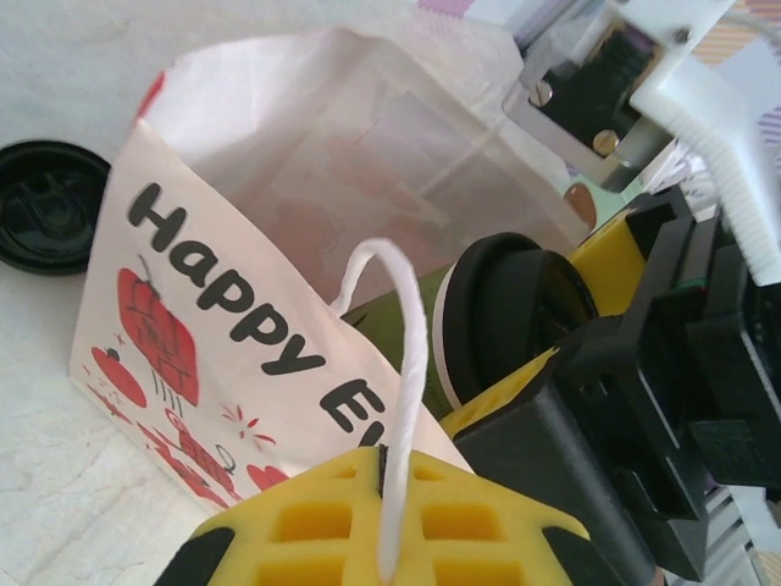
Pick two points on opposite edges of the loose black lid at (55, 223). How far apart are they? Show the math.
Physical span ≈ 9.1 cm
Edges: (55, 141), (55, 275)
Span in the image = 275 - 141 = 134 px
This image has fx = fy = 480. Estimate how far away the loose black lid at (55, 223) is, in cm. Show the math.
Depth = focal length * physical span / span in the image = 480 * 9.1 / 134 = 32.6 cm
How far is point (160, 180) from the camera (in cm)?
12.6
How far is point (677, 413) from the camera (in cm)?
10.0
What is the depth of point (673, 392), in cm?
10.0
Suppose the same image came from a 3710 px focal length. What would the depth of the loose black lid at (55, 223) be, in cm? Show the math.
Depth = focal length * physical span / span in the image = 3710 * 9.1 / 134 = 251.9 cm
